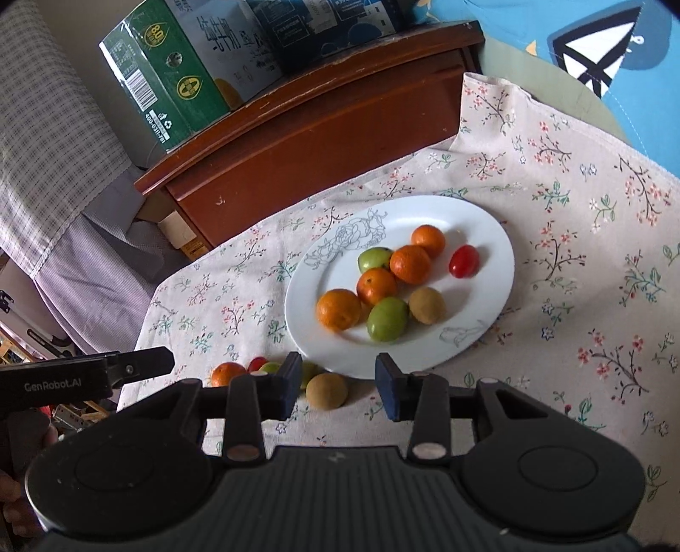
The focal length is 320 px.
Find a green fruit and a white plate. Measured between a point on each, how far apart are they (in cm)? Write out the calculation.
Green fruit: at (388, 319), depth: about 21.9 cm
White plate: at (475, 301), depth: about 21.4 cm
Gap across the image: about 6.6 cm
Depth gap = 21.9 - 21.4 = 0.5 cm
Distance = sqrt(gap across the image^2 + depth gap^2) = sqrt(6.6^2 + 0.5^2) = 6.6 cm
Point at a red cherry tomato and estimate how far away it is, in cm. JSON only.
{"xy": [463, 263], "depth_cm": 23.0}
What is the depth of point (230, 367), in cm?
25.6
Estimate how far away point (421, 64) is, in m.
0.298
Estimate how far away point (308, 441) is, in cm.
20.7
